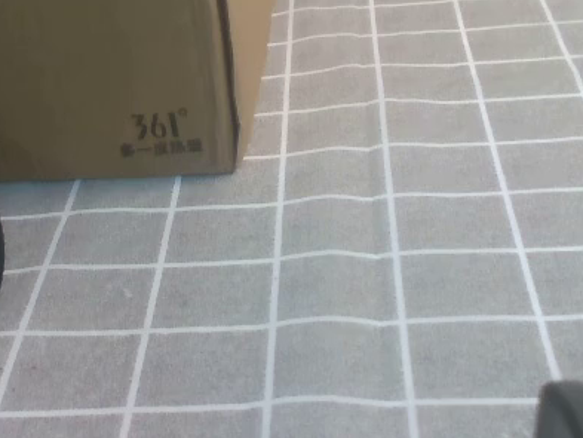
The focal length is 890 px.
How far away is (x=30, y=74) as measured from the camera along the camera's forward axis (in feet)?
1.26

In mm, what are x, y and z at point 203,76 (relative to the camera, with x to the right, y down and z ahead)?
(-37, -60, 380)

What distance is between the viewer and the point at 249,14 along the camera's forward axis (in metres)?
0.43

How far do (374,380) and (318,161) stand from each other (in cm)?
13.9

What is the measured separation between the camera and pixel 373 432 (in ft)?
0.95

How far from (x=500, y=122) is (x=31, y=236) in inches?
8.86

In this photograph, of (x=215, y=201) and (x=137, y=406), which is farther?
(x=215, y=201)

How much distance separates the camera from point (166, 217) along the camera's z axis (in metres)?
0.39

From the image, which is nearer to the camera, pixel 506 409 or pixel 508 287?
pixel 506 409

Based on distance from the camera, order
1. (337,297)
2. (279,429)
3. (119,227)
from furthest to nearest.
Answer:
(119,227), (337,297), (279,429)

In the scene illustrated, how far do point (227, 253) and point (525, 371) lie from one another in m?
0.13

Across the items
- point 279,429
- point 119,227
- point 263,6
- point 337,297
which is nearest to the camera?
point 279,429

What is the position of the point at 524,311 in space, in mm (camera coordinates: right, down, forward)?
(86, 34, 333)

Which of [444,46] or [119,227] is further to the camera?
[444,46]

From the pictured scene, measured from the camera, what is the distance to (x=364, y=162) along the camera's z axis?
41.5 cm

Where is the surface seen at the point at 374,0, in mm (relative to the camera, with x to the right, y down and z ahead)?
(50, -131, 551)

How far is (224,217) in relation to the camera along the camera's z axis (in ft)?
1.27

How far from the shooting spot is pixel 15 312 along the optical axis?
13.64 inches

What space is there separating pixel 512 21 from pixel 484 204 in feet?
0.57

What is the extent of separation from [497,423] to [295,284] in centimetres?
9.7

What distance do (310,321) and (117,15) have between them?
146mm

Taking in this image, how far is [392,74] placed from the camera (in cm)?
48.0

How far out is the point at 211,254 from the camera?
1.210 ft
